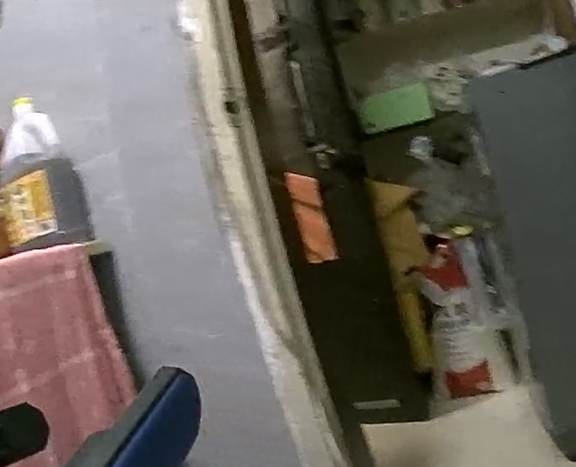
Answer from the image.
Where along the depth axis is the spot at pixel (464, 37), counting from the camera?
1.80m.
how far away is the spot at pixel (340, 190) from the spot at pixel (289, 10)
0.57m.
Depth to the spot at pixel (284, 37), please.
1.53m.
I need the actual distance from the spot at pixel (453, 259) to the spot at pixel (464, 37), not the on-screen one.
0.86m.
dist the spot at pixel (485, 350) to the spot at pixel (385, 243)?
0.45m.
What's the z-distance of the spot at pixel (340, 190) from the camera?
1.52m.
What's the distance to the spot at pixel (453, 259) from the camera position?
1.55m.
